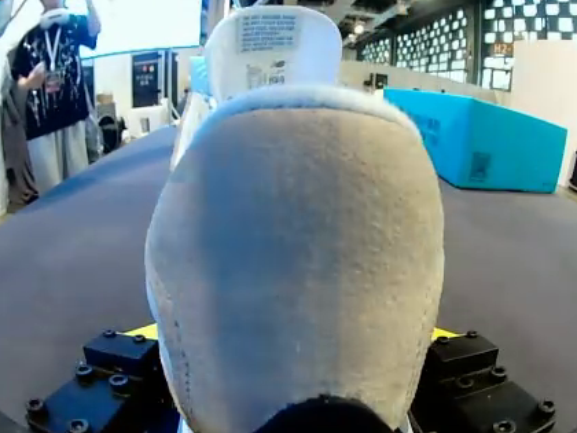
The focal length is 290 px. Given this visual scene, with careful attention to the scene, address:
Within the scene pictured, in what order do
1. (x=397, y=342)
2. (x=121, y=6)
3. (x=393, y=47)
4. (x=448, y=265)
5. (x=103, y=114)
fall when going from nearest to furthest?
(x=397, y=342), (x=448, y=265), (x=121, y=6), (x=103, y=114), (x=393, y=47)

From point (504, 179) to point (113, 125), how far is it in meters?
3.856

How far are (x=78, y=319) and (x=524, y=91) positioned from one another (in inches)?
245.52

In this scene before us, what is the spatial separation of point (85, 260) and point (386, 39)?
838.7 centimetres

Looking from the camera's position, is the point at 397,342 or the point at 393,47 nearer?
the point at 397,342

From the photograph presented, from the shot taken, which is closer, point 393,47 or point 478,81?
point 478,81

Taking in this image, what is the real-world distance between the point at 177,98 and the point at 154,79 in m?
0.685

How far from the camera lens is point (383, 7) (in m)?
5.744

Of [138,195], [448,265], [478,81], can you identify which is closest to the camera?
[448,265]

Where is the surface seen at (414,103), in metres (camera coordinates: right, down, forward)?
(0.250, -0.224, 0.506)

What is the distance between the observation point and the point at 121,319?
0.147 m

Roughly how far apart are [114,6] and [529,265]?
218.2cm

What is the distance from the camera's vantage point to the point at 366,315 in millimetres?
51

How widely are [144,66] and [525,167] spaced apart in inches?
201.36

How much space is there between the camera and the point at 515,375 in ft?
0.347

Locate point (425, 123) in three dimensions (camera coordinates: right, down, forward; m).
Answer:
(0.253, -0.173, 0.473)

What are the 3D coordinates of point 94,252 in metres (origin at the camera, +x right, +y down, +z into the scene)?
(-0.169, 0.031, 0.209)

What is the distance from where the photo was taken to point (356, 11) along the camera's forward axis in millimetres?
6003

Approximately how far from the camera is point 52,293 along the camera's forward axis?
0.507ft

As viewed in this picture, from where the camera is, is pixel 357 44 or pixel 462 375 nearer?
pixel 462 375

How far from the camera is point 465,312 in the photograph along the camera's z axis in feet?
0.524

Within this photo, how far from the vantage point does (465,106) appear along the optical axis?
0.350m

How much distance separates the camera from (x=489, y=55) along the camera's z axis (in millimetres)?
4379
